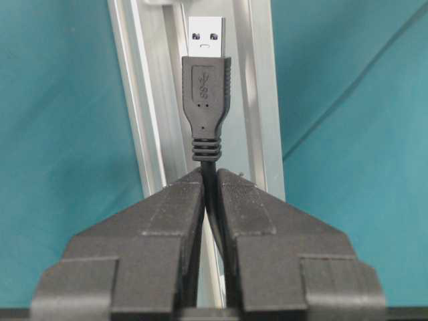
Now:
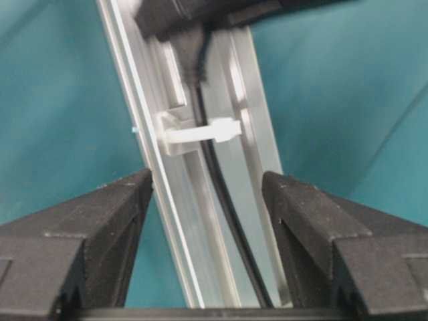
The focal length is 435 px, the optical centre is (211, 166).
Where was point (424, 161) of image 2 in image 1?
[411, 89]
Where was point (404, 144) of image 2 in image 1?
[395, 65]
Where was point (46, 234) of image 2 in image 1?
on the gripper
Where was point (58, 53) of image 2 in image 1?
out of view
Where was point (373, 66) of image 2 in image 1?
out of view
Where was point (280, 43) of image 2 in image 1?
out of view
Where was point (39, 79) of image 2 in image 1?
out of view
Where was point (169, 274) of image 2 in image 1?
[128, 165]
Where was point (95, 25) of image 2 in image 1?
out of view
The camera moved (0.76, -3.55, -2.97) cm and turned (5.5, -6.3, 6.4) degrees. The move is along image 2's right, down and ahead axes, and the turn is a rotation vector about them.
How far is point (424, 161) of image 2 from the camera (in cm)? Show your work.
Match in image 1: (411, 89)
Lens distortion: small
Corrected for the turn = (411, 89) rotated by (-5.5, 6.3, -6.4) degrees = (460, 103)
Shift in y = 103 − 161 = -58 px
Pixels from centre = 103 − 166 = -63 px
Depth = (focal length × move down − pixels from centre × move ahead) / shift = (435 × (-3.55) − (-63) × (-2.97)) / (-58) = (-1544.25 − 187.11) / (-58) = -1731.36 / (-58) = 29.9 cm
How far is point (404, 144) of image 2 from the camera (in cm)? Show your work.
Match in image 1: (395, 65)
Lens distortion: small
Corrected for the turn = (395, 65) rotated by (-5.5, 6.3, -6.4) degrees = (439, 81)
Shift in y = 81 − 144 = -63 px
Pixels from centre = 81 − 166 = -85 px
Depth = (focal length × move down − pixels from centre × move ahead) / shift = (435 × (-3.55) − (-85) × (-2.97)) / (-63) = (-1544.25 − 252.45) / (-63) = -1796.7 / (-63) = 28.5 cm
